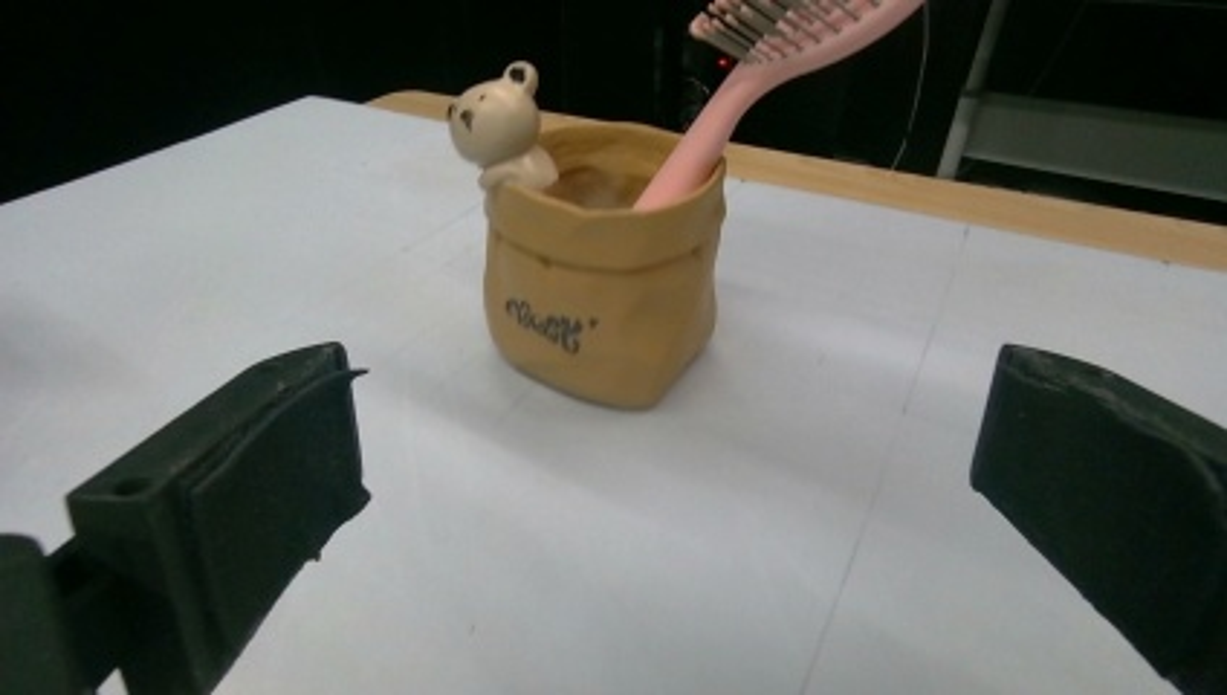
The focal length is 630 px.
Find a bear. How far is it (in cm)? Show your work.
Location: (493, 114)
Edge pixels: (489, 82), (509, 181)
Span in pixels = √((509 - 489)² + (181 - 82)²) = 101 px
Actual span ≈ 2.9 cm
Distance from the camera = focal length · actual span / span in pixels = 630 · 2.9 / 101 = 18.1 cm
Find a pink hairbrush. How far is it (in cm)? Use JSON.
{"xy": [785, 36], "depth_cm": 17.4}
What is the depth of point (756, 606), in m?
0.161
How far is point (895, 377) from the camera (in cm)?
22.6
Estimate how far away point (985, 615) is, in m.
0.157
